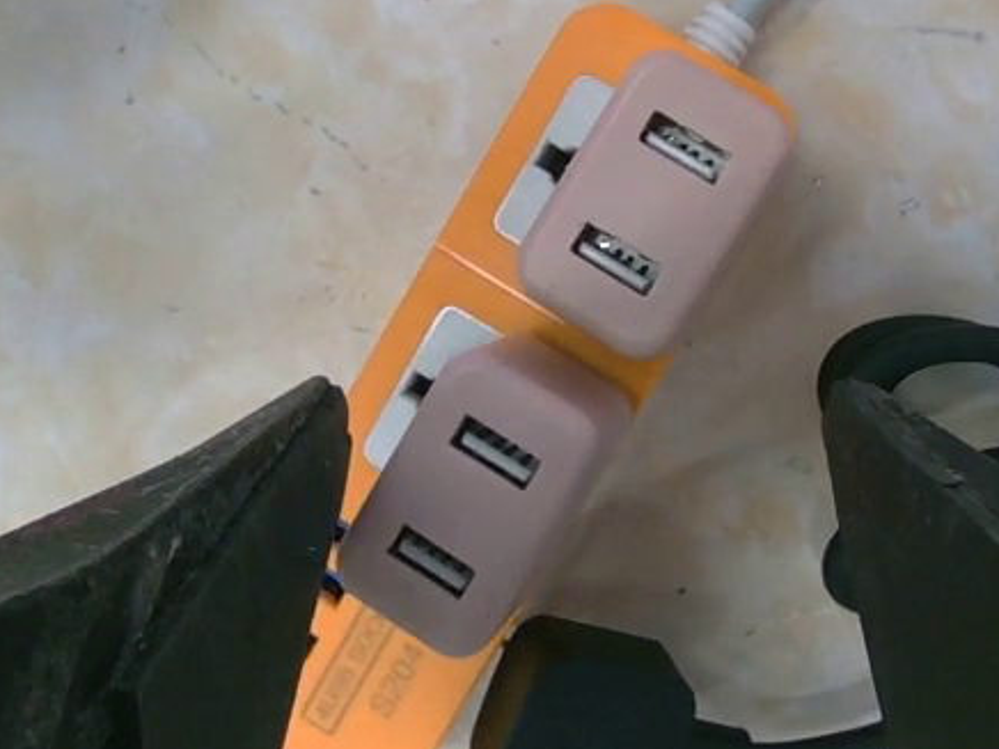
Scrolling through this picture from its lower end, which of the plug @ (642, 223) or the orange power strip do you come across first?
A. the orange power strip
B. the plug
A
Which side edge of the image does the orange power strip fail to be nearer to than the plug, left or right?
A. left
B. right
B
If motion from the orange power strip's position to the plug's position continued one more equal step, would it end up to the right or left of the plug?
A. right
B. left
A
